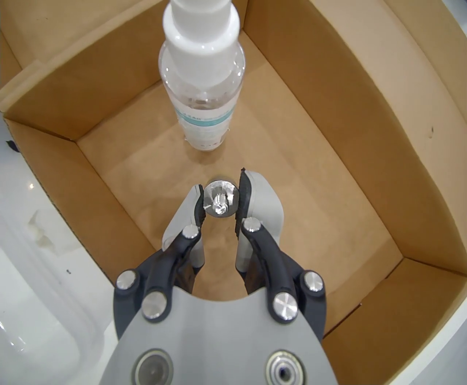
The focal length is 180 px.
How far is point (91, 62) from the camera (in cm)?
11.0
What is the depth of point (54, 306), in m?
0.067
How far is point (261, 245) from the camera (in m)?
0.079
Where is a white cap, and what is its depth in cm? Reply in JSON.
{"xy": [201, 31], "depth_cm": 5.2}
